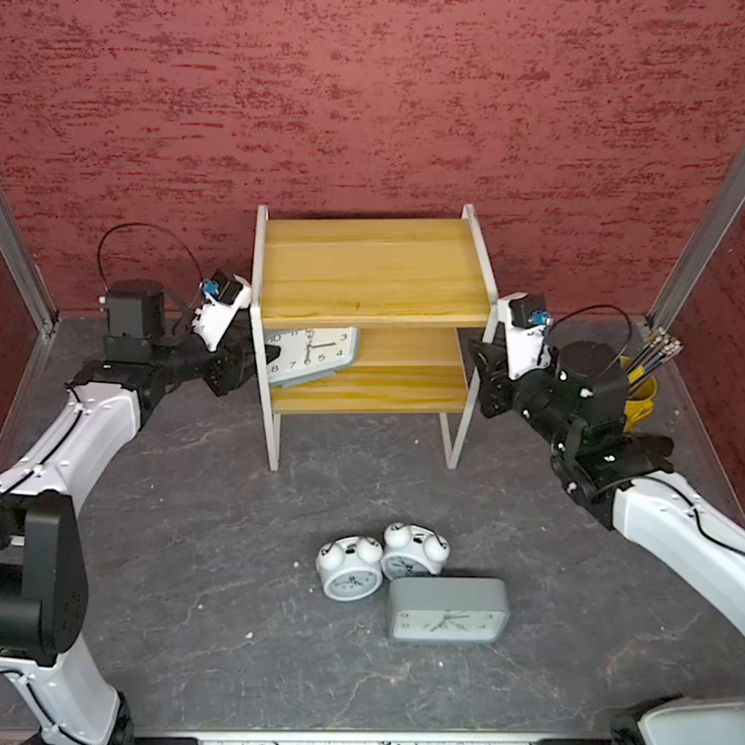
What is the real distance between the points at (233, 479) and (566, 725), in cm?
56.4
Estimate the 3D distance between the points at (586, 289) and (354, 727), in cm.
86.6
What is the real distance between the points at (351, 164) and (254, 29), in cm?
24.5
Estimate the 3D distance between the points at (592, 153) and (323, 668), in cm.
85.3
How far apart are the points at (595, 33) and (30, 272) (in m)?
0.984
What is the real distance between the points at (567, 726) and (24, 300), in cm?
111.1
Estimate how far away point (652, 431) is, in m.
1.059
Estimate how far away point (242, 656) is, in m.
0.845
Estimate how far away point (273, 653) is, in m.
0.843
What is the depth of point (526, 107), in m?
0.943
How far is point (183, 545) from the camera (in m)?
0.944
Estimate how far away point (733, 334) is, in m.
1.062
